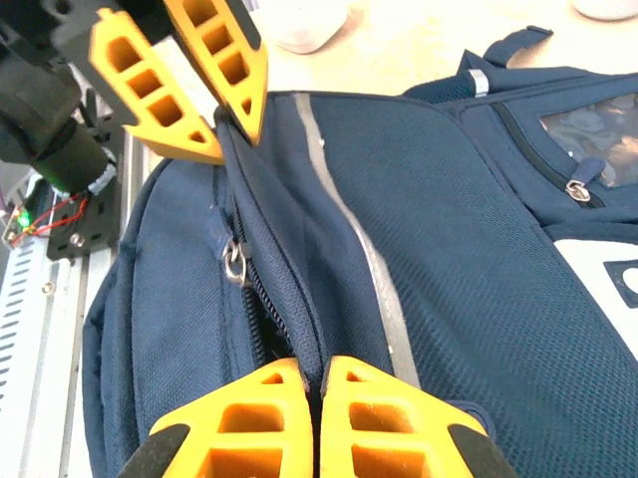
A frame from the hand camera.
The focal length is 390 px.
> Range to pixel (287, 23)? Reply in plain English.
Pixel (287, 23) sits about 47 centimetres away.
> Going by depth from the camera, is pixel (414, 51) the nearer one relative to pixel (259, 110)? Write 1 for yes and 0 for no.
0
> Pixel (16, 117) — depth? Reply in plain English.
I'd estimate 30 centimetres.
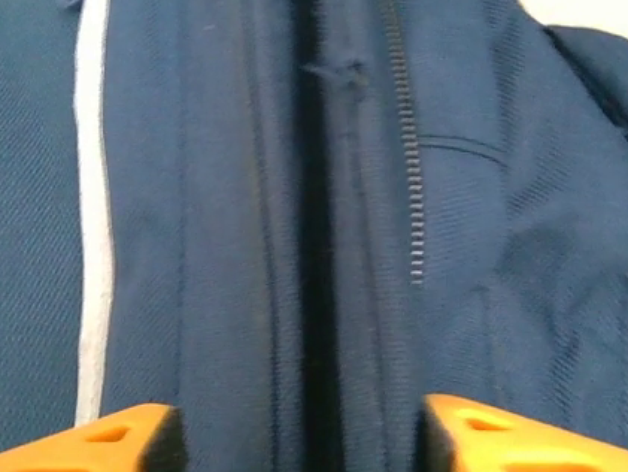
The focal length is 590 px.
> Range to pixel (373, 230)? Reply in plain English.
Pixel (373, 230) sits about 9 centimetres away.
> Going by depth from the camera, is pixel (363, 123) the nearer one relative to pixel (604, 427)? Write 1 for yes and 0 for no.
1
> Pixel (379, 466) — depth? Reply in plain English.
I'd estimate 8 centimetres.
